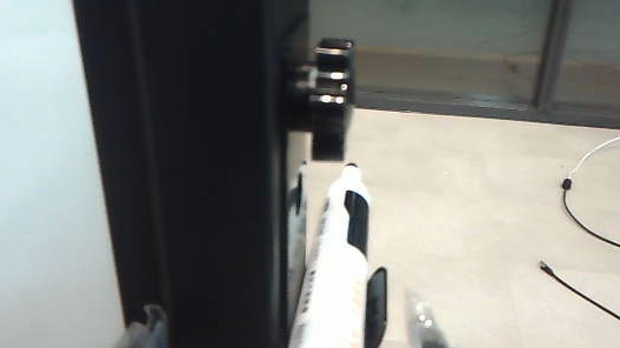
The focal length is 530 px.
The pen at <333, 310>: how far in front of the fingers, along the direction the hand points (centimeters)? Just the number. 0.9
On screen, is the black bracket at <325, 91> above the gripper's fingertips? yes
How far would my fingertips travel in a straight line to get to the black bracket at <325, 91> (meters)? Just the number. 0.043
